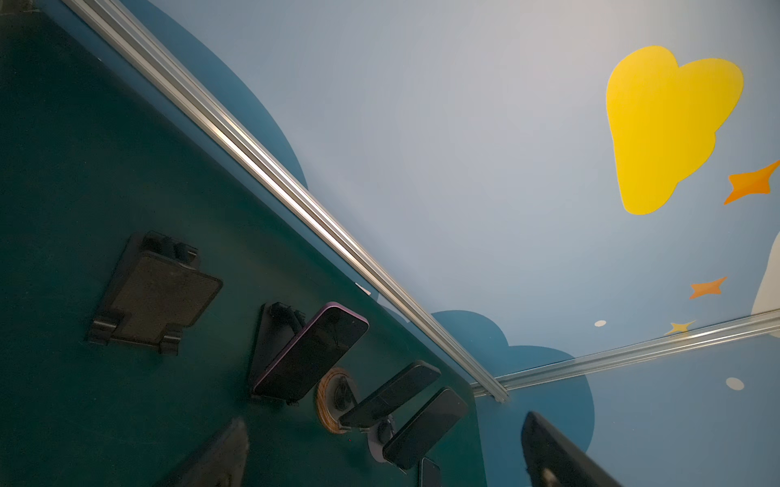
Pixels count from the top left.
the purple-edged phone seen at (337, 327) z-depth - 31.5 cm
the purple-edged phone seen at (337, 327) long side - 14.5 cm
